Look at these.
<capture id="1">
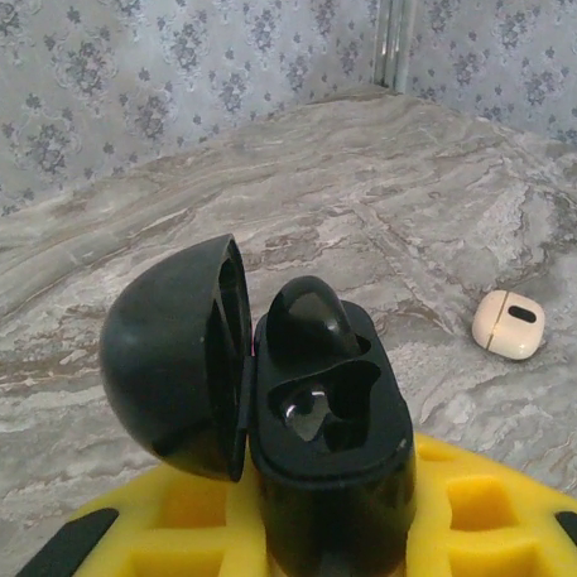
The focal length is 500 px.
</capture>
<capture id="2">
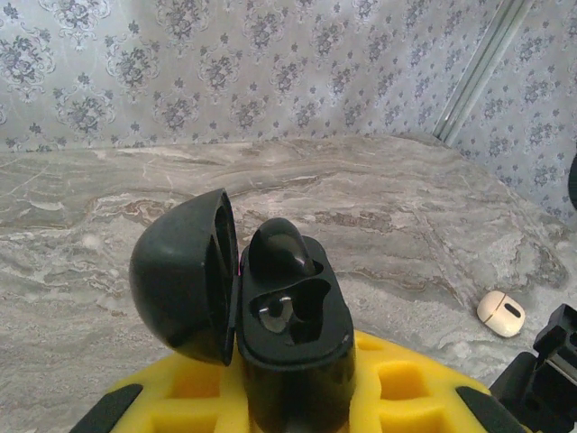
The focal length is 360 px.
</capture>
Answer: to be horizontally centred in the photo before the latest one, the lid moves right.
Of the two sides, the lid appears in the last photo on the left.
